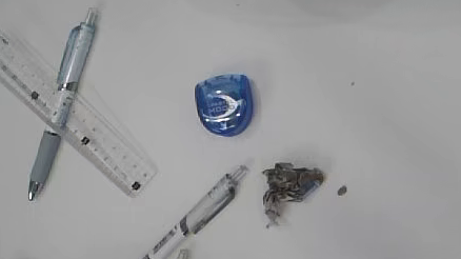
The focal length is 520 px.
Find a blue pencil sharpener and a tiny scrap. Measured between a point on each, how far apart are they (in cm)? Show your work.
Blue pencil sharpener: pixel (223, 99), depth ≈ 34.1 cm
Tiny scrap: pixel (292, 183), depth ≈ 33.4 cm
Gap in the image plane ≈ 7.1 cm
Depth gap = 34.1 - 33.4 = 0.7 cm
Total distance = √(gap in the image plane² + depth gap²) = √(7.1² + 0.7²) = 7.1 cm
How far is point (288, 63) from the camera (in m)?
0.35
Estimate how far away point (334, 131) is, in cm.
34.2
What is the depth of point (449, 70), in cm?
32.2
